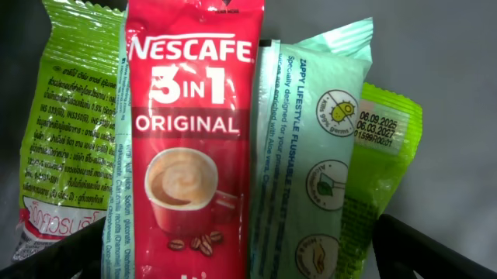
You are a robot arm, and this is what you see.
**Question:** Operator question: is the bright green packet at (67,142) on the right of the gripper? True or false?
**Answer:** False

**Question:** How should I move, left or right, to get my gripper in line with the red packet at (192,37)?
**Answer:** Left

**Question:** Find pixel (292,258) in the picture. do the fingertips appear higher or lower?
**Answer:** Higher

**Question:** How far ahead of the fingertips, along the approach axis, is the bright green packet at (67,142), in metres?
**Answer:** Around 0.010 m

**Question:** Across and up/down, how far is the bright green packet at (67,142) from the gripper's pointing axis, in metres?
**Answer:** Left 0.065 m / up 0.032 m

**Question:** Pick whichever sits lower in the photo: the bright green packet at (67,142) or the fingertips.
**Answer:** The fingertips

